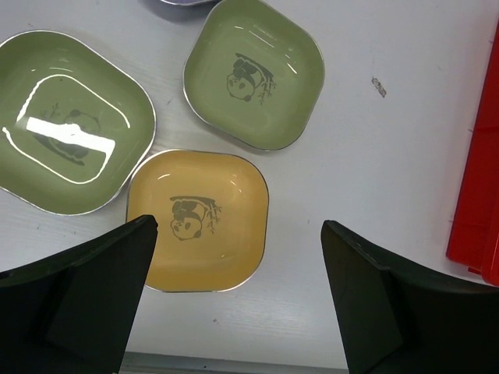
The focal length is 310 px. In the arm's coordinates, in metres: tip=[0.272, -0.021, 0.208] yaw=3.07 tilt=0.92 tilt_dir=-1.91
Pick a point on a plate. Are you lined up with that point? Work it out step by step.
Plate: pixel (79, 122)
Where the gripper would land if lowered straight down: (184, 202)
Error right in the picture ≈ -0.104 m
Error up in the picture ≈ 0.080 m
Picture right, in the arm's axes = (cos(yaw), sin(yaw)) = (cos(3.07), sin(3.07)) = (-0.997, 0.072)
Picture up, in the arm's axes = (-sin(yaw), cos(yaw)) = (-0.072, -0.997)
Move = error right × picture right + error up × picture up = -0.104 × (-0.997, 0.072) + 0.080 × (-0.072, -0.997) = (0.098, -0.087) m
Target = tip + move = (0.272, -0.021) + (0.098, -0.087) = (0.370, -0.108) m
Length of the move = √(0.098² + (-0.087)²) = 0.131 m
Lined up (within 0.02 m)? 0.131 ≥ 0.02, so no
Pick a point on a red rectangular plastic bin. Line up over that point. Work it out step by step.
Red rectangular plastic bin: pixel (473, 247)
Where the gripper would land if lowered straight down: (184, 202)
Error right in the picture ≈ 0.389 m
Error up in the picture ≈ -0.062 m
Picture right, in the arm's axes = (cos(yaw), sin(yaw)) = (cos(3.07), sin(3.07)) = (-0.997, 0.072)
Picture up, in the arm's axes = (-sin(yaw), cos(yaw)) = (-0.072, -0.997)
Move = error right × picture right + error up × picture up = 0.389 × (-0.997, 0.072) + (-0.062) × (-0.072, -0.997) = (-0.383, 0.090) m
Target = tip + move = (0.272, -0.021) + (-0.383, 0.090) = (-0.111, 0.069) m
Length of the move = √((-0.383)² + 0.090²) = 0.393 m
Lined up before the move (within 0.02 m)? 0.393 ≥ 0.02, so no
